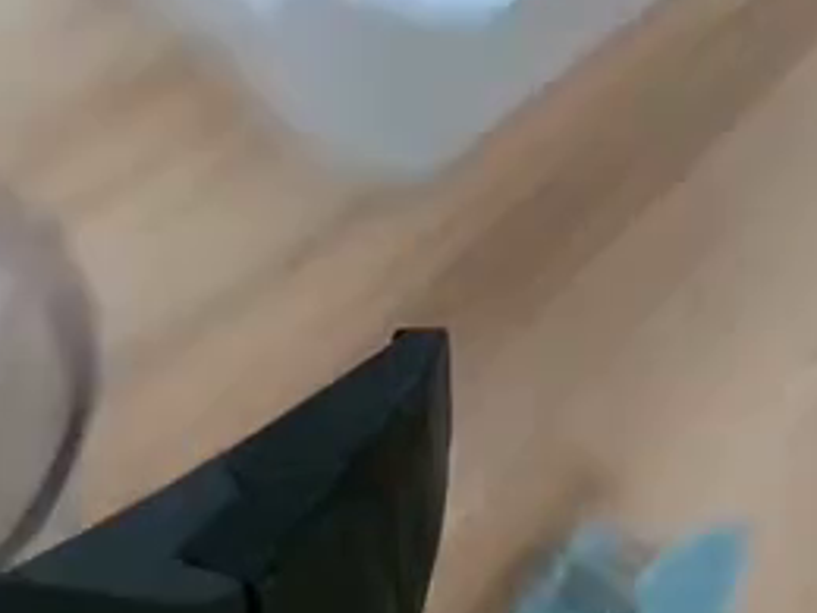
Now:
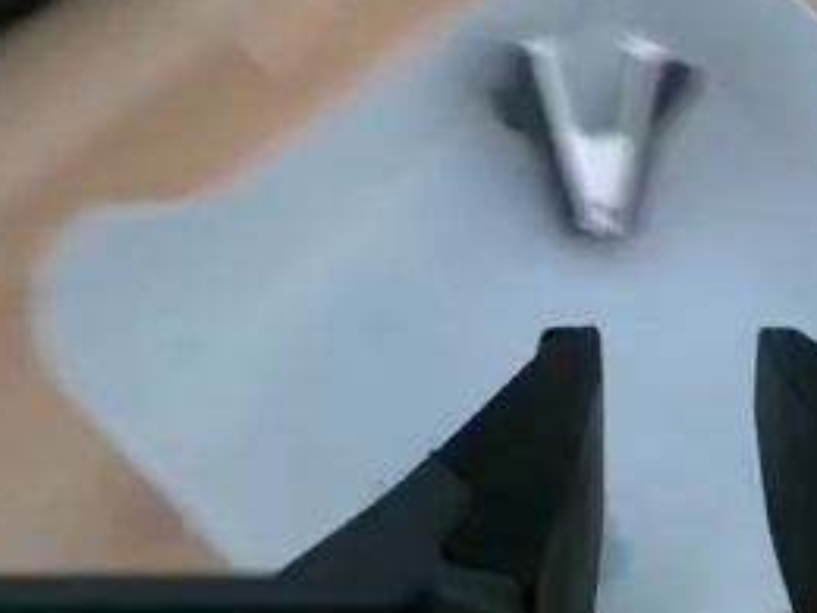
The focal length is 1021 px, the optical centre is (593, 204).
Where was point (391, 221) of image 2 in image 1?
out of view
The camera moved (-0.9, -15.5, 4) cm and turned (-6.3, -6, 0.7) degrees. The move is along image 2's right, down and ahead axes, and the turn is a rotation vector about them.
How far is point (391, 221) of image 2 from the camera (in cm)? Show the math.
Match in image 1: out of view, so can't triangulate
Depth: about 27.3 cm
